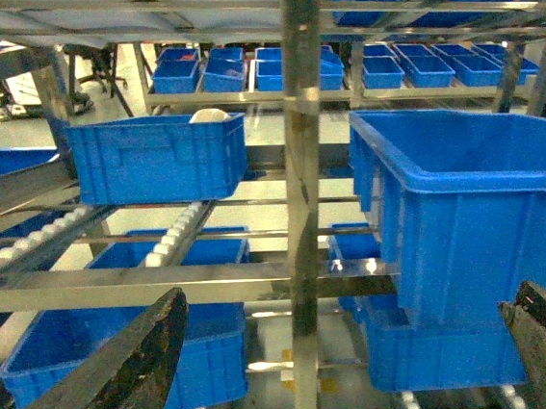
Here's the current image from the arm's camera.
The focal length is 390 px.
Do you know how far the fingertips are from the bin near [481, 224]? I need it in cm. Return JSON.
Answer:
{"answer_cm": 29.0}
